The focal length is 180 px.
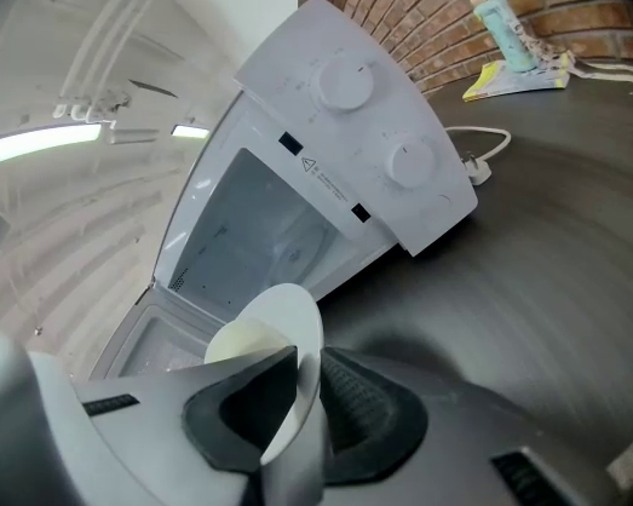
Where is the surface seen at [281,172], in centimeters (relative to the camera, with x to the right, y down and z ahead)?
(-3.5, -8.2, 17.5)

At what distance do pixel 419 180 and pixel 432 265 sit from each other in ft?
0.330

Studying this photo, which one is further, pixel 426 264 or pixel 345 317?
pixel 345 317

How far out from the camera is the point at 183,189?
177 millimetres

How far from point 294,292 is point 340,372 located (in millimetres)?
69

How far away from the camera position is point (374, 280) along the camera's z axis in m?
0.238

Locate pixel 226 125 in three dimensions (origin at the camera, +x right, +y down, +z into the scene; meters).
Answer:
(-0.085, -0.124, 0.145)

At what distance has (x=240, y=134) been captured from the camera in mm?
152

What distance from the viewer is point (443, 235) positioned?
0.194 metres

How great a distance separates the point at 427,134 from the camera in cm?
12.3

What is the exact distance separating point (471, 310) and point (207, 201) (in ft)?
0.946

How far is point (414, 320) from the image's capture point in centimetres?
16.4

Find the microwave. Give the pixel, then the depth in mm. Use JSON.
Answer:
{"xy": [317, 179], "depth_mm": 179}

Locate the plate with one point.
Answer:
[281, 338]

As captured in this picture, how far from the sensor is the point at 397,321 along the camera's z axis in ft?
0.582

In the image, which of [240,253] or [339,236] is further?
[240,253]

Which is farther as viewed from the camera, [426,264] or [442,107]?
[442,107]

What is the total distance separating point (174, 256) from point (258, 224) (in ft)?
0.944

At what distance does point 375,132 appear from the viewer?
126 mm
